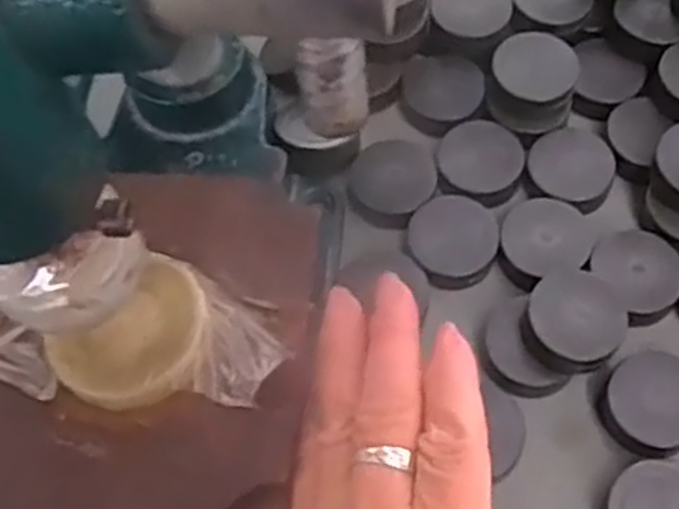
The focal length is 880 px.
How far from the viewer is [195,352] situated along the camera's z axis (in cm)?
27.3

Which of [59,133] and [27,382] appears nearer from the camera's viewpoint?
[59,133]

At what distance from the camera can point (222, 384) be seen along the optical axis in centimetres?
27.7

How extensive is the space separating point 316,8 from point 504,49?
0.199m

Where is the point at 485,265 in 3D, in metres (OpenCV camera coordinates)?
(0.053, 0.004, 0.316)

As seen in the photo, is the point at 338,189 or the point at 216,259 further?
the point at 338,189

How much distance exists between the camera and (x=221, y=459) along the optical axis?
0.883ft

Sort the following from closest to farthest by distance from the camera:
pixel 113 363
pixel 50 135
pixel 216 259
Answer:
1. pixel 50 135
2. pixel 113 363
3. pixel 216 259

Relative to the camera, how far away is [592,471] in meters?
0.282

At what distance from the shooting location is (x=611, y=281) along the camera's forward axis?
0.991ft

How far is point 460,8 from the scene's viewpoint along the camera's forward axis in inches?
13.89

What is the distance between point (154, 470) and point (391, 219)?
4.92 inches

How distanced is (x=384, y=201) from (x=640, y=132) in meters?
0.103

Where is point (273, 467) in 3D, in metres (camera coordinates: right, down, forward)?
(-0.020, 0.064, 0.269)

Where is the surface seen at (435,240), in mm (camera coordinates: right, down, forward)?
(35, -5, 320)

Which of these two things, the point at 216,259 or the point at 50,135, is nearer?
the point at 50,135

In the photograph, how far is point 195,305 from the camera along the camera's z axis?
279 mm

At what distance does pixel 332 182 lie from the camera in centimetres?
34.0

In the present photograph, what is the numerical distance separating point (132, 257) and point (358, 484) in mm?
86

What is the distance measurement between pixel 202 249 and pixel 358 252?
58 mm

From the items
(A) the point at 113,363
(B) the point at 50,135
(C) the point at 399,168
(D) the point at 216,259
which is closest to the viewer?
(B) the point at 50,135

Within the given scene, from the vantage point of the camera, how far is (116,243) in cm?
23.1
